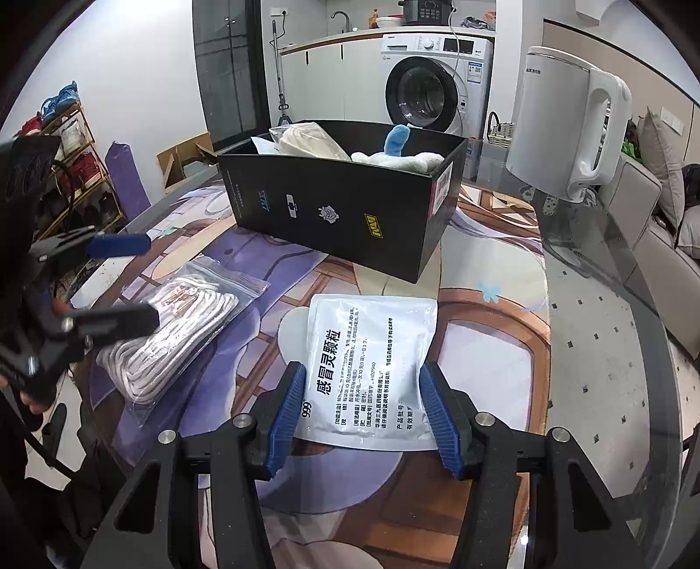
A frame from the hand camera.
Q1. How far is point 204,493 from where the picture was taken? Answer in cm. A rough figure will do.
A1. Roughly 9 cm.

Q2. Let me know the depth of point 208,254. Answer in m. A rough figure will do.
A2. Depth: 0.20 m.

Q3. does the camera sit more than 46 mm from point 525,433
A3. yes

